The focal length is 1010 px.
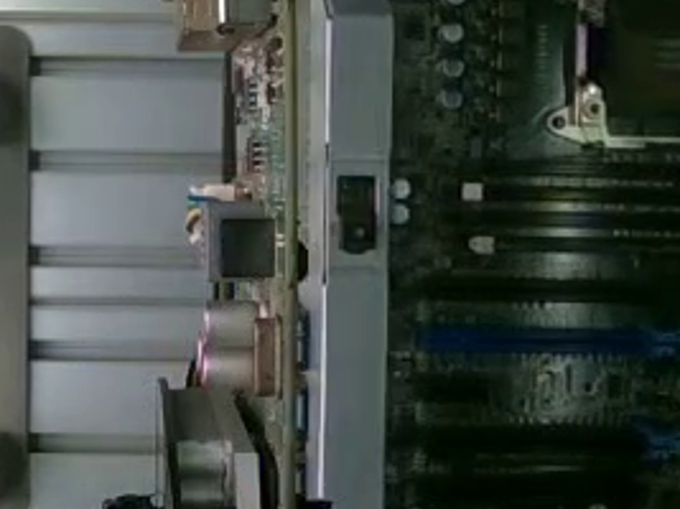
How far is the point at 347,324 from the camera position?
0.852ft

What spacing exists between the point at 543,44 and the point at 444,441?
0.165 m

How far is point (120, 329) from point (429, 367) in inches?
5.03

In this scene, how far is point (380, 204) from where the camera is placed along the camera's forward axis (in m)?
0.261

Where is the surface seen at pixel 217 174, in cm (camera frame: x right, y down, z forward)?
(-5.1, -3.4, 41.7)

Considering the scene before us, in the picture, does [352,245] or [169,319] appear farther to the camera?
[169,319]

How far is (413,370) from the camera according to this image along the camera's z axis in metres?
0.419

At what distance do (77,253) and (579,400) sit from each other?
0.215 meters

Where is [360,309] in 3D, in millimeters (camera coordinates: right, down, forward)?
(4, 14, 260)

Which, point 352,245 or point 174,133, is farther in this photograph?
point 174,133

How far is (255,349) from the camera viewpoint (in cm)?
14.7

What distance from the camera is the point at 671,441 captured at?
435mm

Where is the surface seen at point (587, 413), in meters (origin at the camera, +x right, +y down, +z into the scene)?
(0.098, 0.065, 0.432)

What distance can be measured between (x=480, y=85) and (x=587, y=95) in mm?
43

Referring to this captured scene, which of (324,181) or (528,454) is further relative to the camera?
(528,454)

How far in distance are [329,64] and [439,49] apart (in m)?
0.167

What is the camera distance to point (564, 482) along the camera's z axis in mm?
431

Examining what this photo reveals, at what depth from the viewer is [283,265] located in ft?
0.462

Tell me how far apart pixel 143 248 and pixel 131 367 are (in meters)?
0.051

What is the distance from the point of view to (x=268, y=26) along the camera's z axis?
140mm

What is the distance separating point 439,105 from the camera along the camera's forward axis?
414 millimetres
